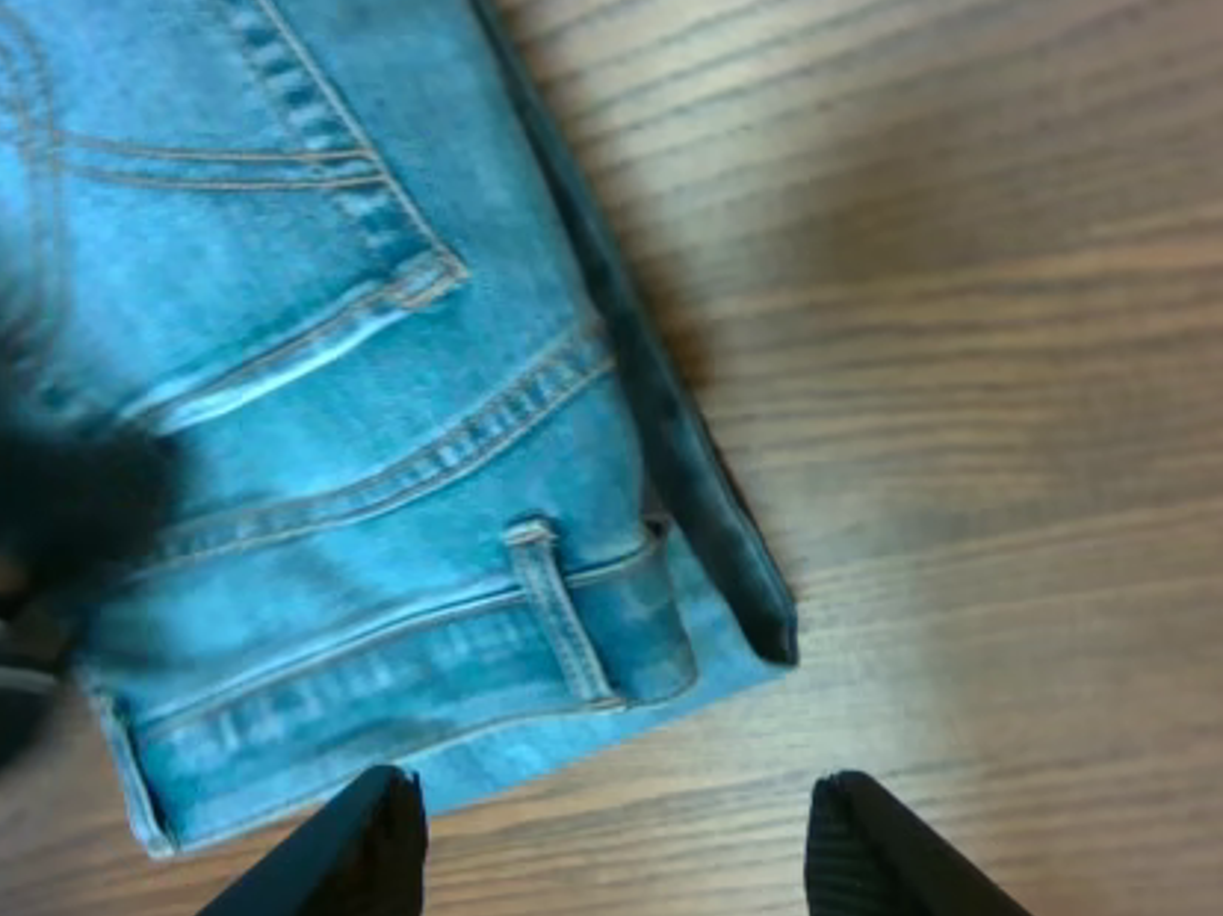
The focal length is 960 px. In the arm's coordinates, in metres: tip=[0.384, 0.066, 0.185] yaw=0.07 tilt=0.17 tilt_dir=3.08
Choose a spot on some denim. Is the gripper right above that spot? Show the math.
Denim: at (158, 190)
Going straight down, the gripper lands at: (734, 326)
Offset right in the image ~ -0.138 m
Offset up in the image ~ 0.040 m
Image right, in the arm's axes = (cos(yaw), sin(yaw)) = (cos(0.07), sin(0.07)) = (0.998, 0.070)
Image up, in the arm's axes = (-sin(yaw), cos(yaw)) = (-0.070, 0.998)
Move = offset right * image right + offset up * image up = -0.138 * (0.998, 0.070) + 0.040 * (-0.070, 0.998) = (-0.141, 0.030) m
Goal = tip + move = (0.384, 0.066) + (-0.141, 0.030) = (0.243, 0.096) m
Distance to move = sqrt((-0.141)**2 + 0.030**2) = 0.144 m
Lined up (within 0.02 m)? 0.144 >= 0.02, so no
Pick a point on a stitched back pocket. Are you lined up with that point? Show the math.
Stitched back pocket: at (72, 104)
Going straight down, the gripper lands at: (734, 326)
Offset right in the image ~ -0.157 m
Offset up in the image ~ 0.059 m
Image right, in the arm's axes = (cos(yaw), sin(yaw)) = (cos(0.07), sin(0.07)) = (0.998, 0.070)
Image up, in the arm's axes = (-sin(yaw), cos(yaw)) = (-0.070, 0.998)
Move = offset right * image right + offset up * image up = -0.157 * (0.998, 0.070) + 0.059 * (-0.070, 0.998) = (-0.161, 0.048) m
Goal = tip + move = (0.384, 0.066) + (-0.161, 0.048) = (0.223, 0.114) m
Distance to move = sqrt((-0.161)**2 + 0.048**2) = 0.168 m
Lined up (within 0.02 m)? 0.168 >= 0.02, so no
